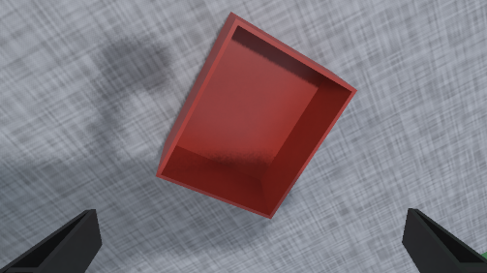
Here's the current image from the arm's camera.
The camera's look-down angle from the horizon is 65 degrees.
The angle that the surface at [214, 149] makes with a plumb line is 90 degrees.
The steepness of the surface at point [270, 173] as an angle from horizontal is 89 degrees.
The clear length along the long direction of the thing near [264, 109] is 0.086m.
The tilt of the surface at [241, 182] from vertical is 0 degrees.
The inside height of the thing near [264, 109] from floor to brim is 0.040m.
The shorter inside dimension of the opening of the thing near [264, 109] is 0.068m.
